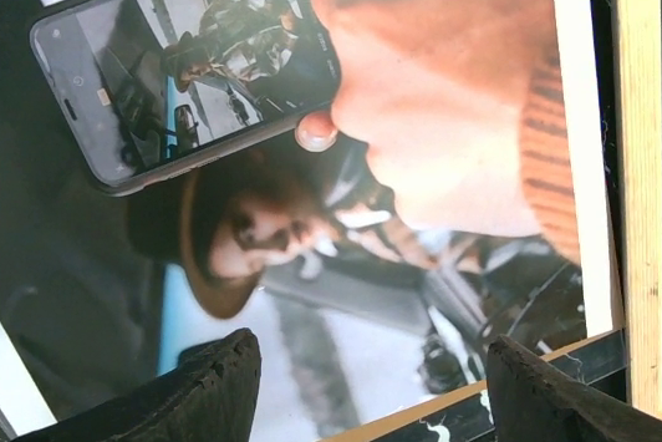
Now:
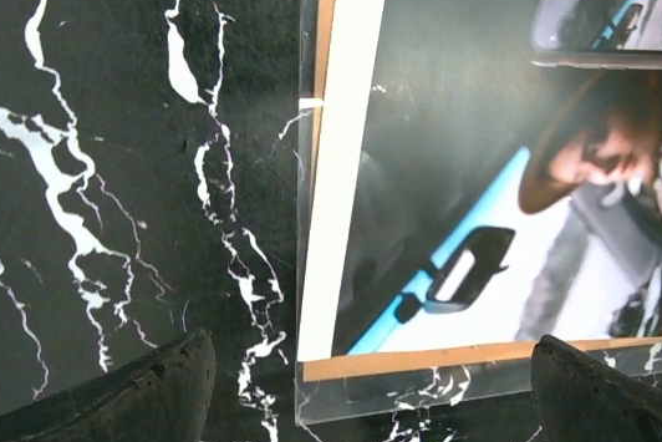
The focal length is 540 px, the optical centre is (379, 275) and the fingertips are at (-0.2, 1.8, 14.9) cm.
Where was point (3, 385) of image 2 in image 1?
out of view
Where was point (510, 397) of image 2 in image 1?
out of view
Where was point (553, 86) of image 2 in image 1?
[155, 204]
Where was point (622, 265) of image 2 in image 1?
[385, 323]
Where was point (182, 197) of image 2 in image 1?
out of view
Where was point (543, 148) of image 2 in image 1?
[191, 258]
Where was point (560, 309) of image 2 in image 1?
[348, 389]
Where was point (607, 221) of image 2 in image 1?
[325, 290]
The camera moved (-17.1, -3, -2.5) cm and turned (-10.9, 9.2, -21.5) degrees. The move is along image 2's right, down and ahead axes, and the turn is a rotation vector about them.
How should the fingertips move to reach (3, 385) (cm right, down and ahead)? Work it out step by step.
Match in image 1: out of view, so can't triangulate
Depth ≈ 24.9 cm
Right of the camera ≈ -17.6 cm
Down from the camera ≈ 5.1 cm
From the fingertips = (right, down, depth) - fingertips = (-17.6, 5.1, 24.9) - (-0.2, 1.8, 14.9) = (-17.4, 3.3, 10.0) cm
Would closing now pinch that exact spot? no
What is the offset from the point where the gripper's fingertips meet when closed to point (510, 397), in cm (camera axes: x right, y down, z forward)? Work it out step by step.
Match in image 1: out of view, so can't triangulate
Depth ≈ 34.8 cm
Right of the camera = (x - centre x) · depth / focal length = (510 - 379) · 34.8 / 540 = 8.4 cm
Down from the camera = (y - centre y) · depth / focal length = (397 - 275) · 34.8 / 540 = 7.9 cm
From the fingertips = (right, down, depth) - fingertips = (8.4, 7.9, 34.8) - (-0.2, 1.8, 14.9) = (8.6, 6.1, 19.9) cm
Would closing now pinch that exact spot? no
